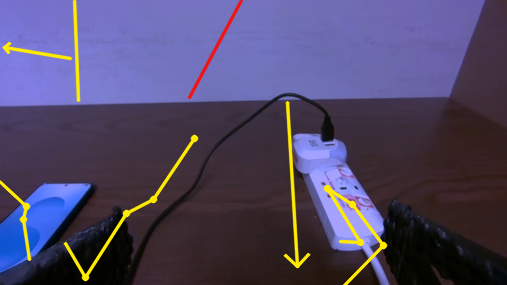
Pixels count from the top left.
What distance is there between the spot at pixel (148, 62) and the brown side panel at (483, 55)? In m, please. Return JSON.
{"result_m": 0.725}
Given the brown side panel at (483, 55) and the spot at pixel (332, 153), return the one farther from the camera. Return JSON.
{"result": "brown side panel at (483, 55)"}
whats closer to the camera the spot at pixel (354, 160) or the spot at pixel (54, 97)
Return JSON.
{"result": "spot at pixel (354, 160)"}
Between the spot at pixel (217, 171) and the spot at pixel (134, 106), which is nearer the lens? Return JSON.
{"result": "spot at pixel (217, 171)"}
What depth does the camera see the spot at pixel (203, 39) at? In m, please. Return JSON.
{"result_m": 0.541}
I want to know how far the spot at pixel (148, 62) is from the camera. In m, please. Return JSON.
{"result_m": 0.557}
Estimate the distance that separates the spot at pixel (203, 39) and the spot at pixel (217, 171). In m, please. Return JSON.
{"result_m": 0.306}
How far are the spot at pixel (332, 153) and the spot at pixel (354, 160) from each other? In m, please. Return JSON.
{"result_m": 0.101}
